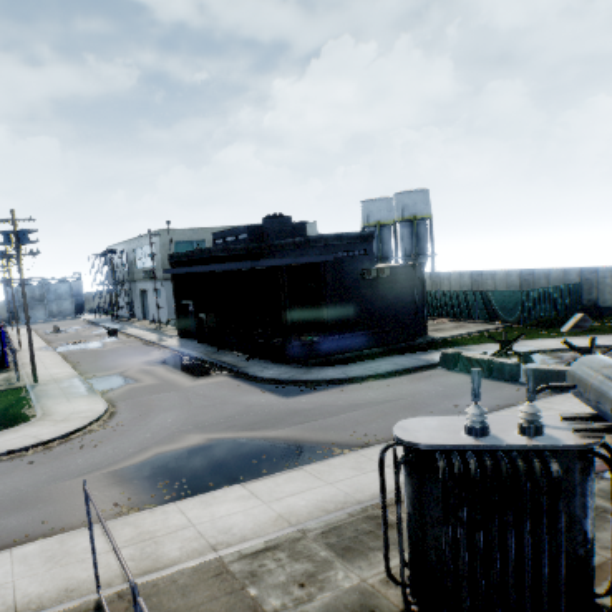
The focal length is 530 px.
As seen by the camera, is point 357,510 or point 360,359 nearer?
point 357,510

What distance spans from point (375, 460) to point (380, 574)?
5.52m

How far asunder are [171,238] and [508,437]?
1968 inches

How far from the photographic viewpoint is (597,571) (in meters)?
9.62

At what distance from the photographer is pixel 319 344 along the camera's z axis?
101 feet

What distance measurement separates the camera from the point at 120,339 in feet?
158

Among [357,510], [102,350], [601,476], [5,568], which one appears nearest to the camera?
[5,568]

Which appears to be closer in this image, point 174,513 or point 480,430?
point 480,430

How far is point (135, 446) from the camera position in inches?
700

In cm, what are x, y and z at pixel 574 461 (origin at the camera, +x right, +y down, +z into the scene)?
(372, 223, 785)

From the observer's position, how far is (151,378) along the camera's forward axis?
95.6 feet

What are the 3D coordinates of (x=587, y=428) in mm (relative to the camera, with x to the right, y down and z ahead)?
(3974, 1790, 8023)

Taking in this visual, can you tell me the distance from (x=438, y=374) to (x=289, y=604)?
18.5 metres

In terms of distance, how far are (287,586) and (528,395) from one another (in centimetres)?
529

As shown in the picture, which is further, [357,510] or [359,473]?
[359,473]

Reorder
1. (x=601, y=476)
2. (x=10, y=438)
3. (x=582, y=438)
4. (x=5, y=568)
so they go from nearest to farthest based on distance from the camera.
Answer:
1. (x=582, y=438)
2. (x=5, y=568)
3. (x=601, y=476)
4. (x=10, y=438)

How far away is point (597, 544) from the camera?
34.3ft

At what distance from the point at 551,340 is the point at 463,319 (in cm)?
1100

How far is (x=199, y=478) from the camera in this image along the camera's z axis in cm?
1480

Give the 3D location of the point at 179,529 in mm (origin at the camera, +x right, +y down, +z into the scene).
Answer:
(-2867, 5070, 11462)

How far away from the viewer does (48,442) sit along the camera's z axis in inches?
726

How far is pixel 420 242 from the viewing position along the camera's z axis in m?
64.7

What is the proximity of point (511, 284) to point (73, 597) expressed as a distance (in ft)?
142
